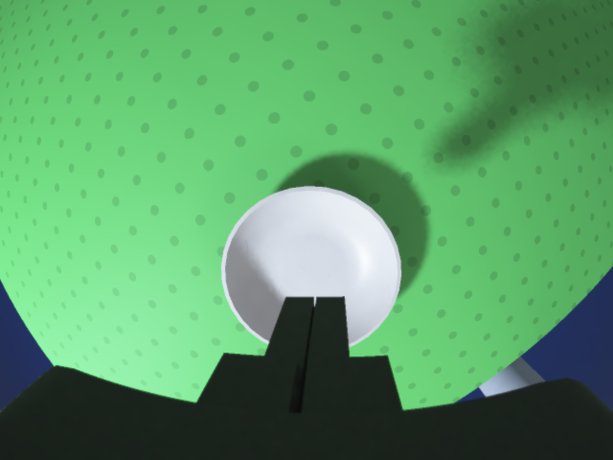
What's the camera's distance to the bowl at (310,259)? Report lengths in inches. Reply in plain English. 9.3 inches from the camera.
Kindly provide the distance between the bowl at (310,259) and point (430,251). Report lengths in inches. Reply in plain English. They're about 4.1 inches apart.
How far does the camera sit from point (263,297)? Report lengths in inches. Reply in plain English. About 9.4 inches from the camera.
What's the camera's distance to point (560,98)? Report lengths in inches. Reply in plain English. Point (560,98) sits about 7.9 inches away.
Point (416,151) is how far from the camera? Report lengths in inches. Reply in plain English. The camera is 8.7 inches from point (416,151).
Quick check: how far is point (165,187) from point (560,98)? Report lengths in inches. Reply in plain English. The distance is about 15.8 inches.
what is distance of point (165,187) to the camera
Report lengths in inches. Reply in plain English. About 9.1 inches from the camera.
